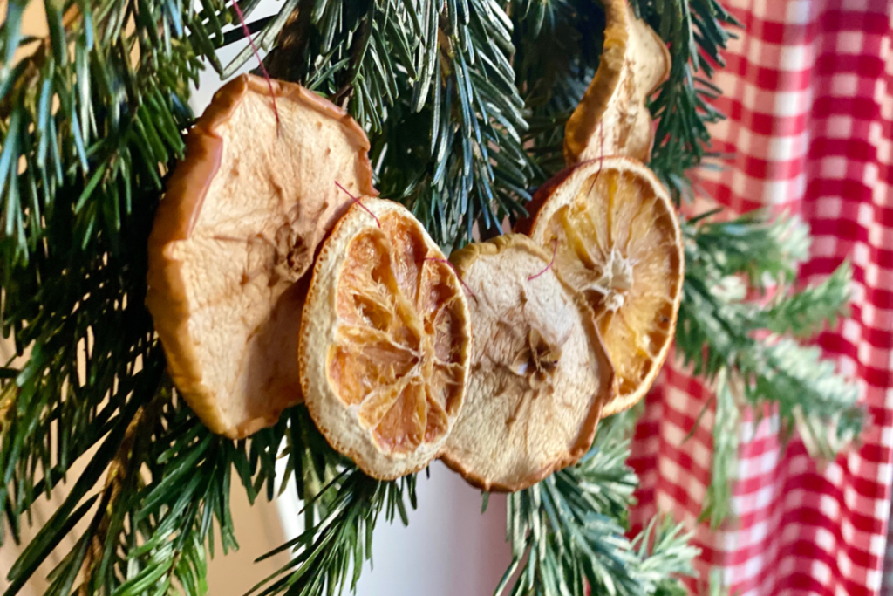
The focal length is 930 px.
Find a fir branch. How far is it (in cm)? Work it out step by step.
Position in the image: (748, 342)
Endpoints: (738, 219), (786, 439)
Span in the image = √((786 − 738)² + (439 − 219)²) = 225 px
Physical span ≈ 6.0 cm
Depth = focal length × physical span / span in the image = 930 × 6.0 / 225 = 24.8 cm
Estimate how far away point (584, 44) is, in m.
0.232
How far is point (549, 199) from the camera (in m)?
0.199
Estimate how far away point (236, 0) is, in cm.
16.5
